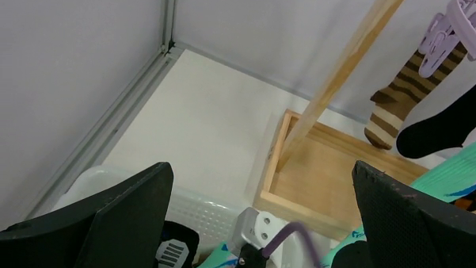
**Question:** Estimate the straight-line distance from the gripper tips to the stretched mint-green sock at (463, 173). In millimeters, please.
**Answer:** The stretched mint-green sock at (463, 173) is 308 millimeters away.

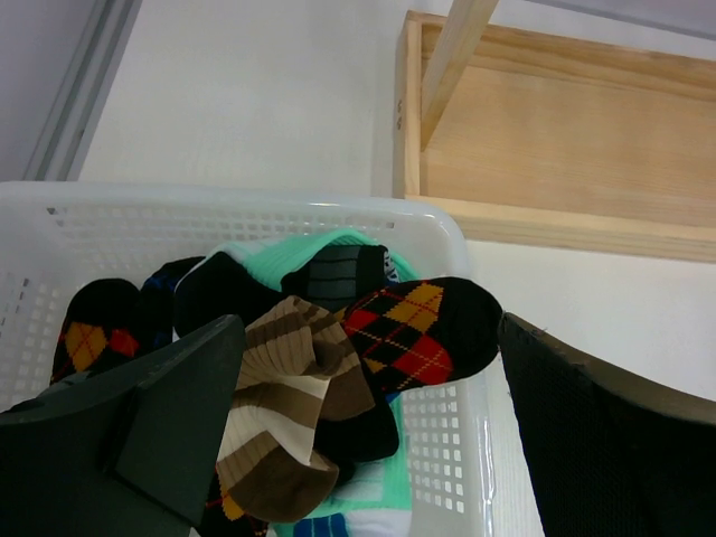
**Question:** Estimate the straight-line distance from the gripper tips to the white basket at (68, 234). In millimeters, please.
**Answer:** The white basket at (68, 234) is 259 millimeters away.

